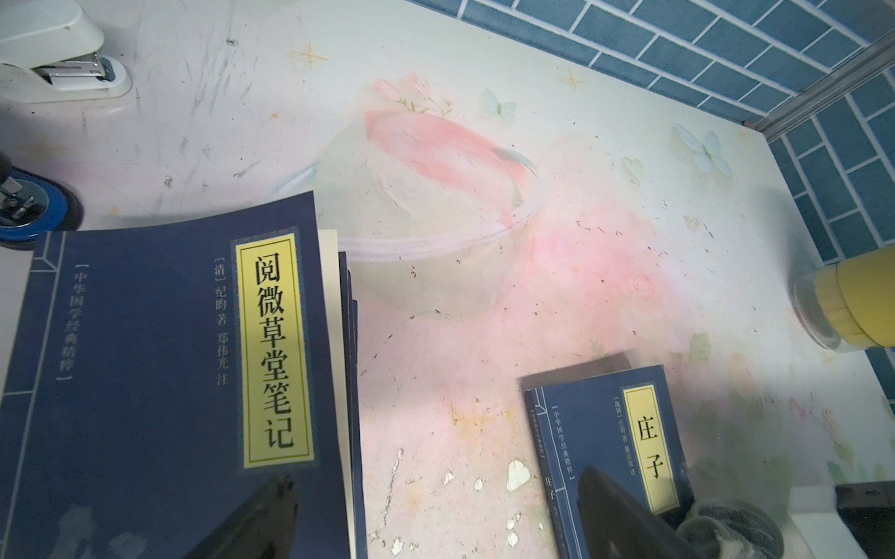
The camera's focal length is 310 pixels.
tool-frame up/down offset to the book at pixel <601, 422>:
down: 10.0 centimeters
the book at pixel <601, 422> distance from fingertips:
19.6 centimeters
